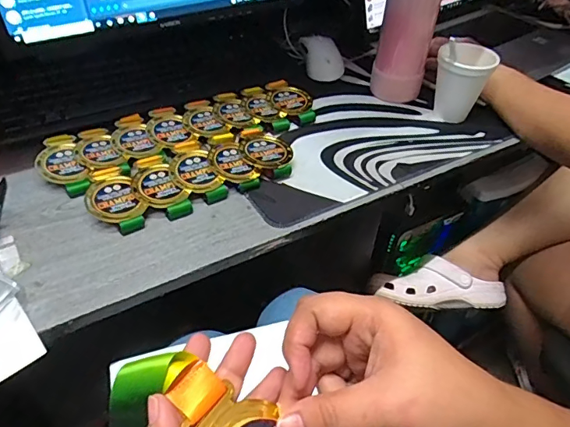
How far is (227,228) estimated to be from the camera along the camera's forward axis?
503mm

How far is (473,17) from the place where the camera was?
92.3cm

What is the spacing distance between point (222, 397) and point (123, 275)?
244 mm

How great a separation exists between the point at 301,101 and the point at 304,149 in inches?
3.48

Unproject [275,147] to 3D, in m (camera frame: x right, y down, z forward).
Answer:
(-0.012, -0.082, 0.578)

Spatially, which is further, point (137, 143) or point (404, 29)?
point (404, 29)

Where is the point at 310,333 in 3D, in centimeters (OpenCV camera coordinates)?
(1.4, 6.3, 24.6)

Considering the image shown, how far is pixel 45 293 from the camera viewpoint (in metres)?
0.433

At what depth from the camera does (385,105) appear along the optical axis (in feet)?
2.282

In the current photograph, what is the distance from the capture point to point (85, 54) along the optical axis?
685 mm

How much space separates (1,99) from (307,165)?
0.400 meters

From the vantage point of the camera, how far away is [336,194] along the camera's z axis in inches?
21.57

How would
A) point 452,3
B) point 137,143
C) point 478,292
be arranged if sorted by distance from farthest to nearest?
1. point 452,3
2. point 478,292
3. point 137,143

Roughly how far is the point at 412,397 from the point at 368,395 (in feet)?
0.070

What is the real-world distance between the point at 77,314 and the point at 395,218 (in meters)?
0.508

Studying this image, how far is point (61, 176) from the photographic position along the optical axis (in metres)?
0.533

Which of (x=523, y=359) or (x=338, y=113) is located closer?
(x=338, y=113)

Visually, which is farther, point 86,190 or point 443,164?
point 443,164

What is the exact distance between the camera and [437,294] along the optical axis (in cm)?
76.0

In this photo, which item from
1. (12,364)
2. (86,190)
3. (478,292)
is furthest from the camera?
(478,292)

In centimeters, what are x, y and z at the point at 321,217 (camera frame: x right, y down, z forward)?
(4.1, 0.5, 51.9)

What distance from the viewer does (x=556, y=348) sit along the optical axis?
29.15 inches

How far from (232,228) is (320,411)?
0.948 feet
